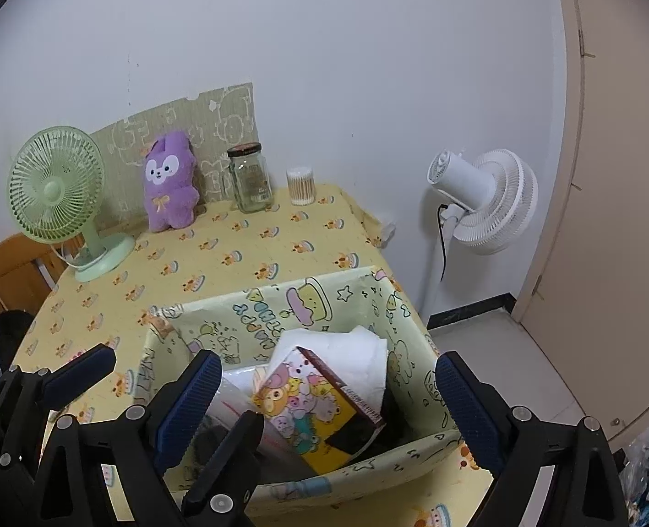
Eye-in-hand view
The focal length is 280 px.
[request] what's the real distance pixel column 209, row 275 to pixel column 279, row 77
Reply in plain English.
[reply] As the crow flies, pixel column 209, row 275 to pixel column 279, row 77 is 18.5 inches.
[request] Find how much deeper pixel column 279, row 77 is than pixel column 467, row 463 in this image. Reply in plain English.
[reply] From the viewpoint, pixel column 279, row 77 is farther than pixel column 467, row 463 by approximately 14.7 inches.
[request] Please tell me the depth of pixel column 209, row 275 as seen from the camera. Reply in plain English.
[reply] The estimated depth of pixel column 209, row 275 from the camera is 16.3 inches.
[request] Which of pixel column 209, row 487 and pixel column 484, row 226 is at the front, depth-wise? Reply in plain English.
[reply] Weighing pixel column 209, row 487 against pixel column 484, row 226 for camera distance, the nearer is pixel column 209, row 487.
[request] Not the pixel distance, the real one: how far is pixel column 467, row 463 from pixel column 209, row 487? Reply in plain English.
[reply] A string stretched from pixel column 467, row 463 to pixel column 209, row 487 would measure 8.3 inches.
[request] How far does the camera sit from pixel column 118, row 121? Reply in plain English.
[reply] Along the camera's viewing axis, pixel column 118, row 121 is 19.2 inches out.
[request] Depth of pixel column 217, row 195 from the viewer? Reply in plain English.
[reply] The distance between the lens and pixel column 217, row 195 is 26.3 inches.
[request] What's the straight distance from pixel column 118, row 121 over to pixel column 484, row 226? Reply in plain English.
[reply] Straight-line distance, pixel column 118, row 121 to pixel column 484, row 226: 36.4 inches.
